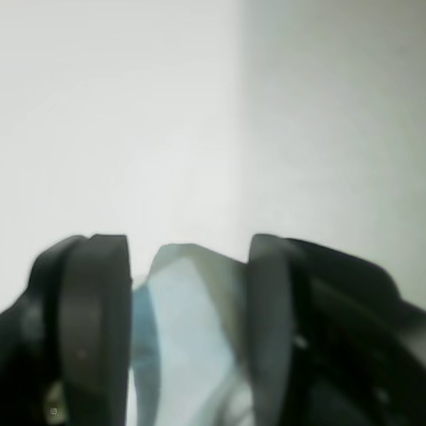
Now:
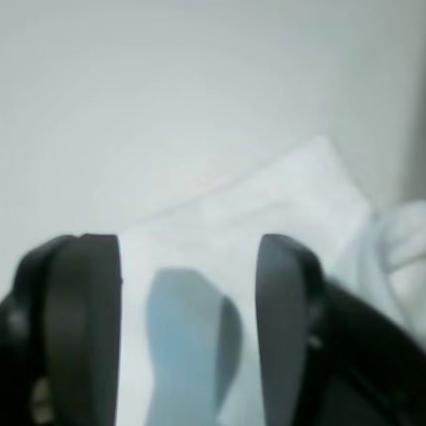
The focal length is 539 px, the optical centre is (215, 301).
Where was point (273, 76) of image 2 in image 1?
[85, 227]
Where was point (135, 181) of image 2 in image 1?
out of view
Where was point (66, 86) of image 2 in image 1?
out of view
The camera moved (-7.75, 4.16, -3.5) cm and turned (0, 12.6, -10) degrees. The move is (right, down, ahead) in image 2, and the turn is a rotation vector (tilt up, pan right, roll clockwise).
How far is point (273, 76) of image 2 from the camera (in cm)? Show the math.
Same point in image 1: (85, 227)
Lens distortion: small
Without the rotation = (85, 227) rotated by (0, -12.6, 10) degrees = (-32, 187)
Parallax in x = -32 - 273 = -305 px
Pixels from centre = -32 - 215 = -247 px
Depth = (focal length × move right - pixels from centre × move ahead) / parallax = (539 × (-7.75) - (-247) × (-3.5)) / (-305) = (-4177.25 - 864.5) / (-305) = -5041.75 / (-305) = 16.5 cm
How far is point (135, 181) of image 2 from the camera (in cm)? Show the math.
Same point in image 1: out of view, so can't triangulate
Estimated depth ≈ 17.2 cm
